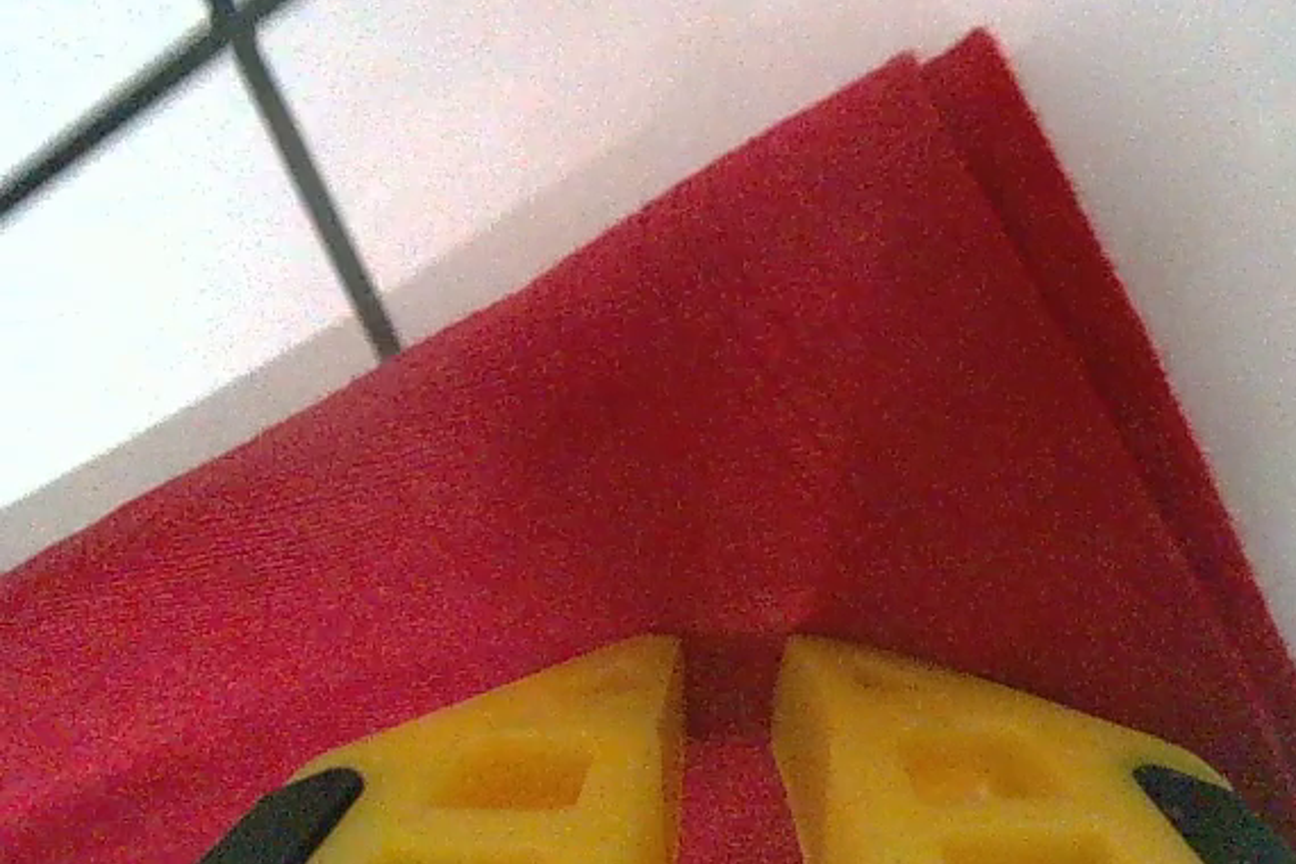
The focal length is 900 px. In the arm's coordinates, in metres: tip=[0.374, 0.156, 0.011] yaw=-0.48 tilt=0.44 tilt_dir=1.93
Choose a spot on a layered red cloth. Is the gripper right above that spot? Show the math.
Layered red cloth: at (753, 426)
Where the gripper would land: (746, 677)
Offset right in the picture ≈ 0.003 m
Offset up in the picture ≈ 0.029 m
Picture right, in the arm's axes = (cos(yaw), sin(yaw)) = (cos(-0.48), sin(-0.48)) = (0.887, -0.462)
Picture up, in the arm's axes = (-sin(yaw), cos(yaw)) = (0.462, 0.887)
Move = offset right * picture right + offset up * picture up = 0.003 * (0.887, -0.462) + 0.029 * (0.462, 0.887) = (0.016, 0.024) m
Target = tip + move = (0.374, 0.156) + (0.016, 0.024) = (0.390, 0.180) m
Distance to move = sqrt(0.016^2 + 0.024^2) = 0.029 m
Lined up (within 0.02 m)? 0.029 >= 0.02, so no
